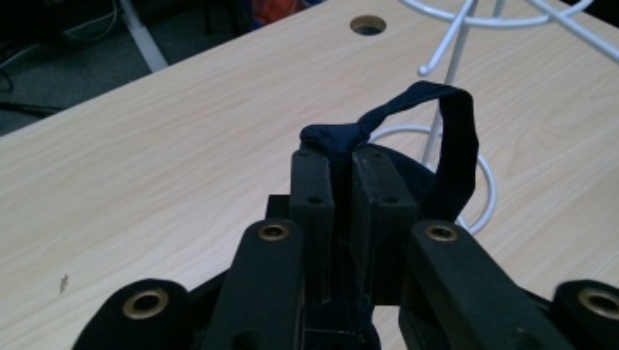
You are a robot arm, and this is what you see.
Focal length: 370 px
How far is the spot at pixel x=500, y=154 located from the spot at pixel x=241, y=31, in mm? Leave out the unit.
1305
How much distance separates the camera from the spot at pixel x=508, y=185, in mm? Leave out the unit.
351
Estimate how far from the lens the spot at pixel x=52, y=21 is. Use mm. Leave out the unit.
1597
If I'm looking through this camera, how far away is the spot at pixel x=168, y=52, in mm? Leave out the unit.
1530
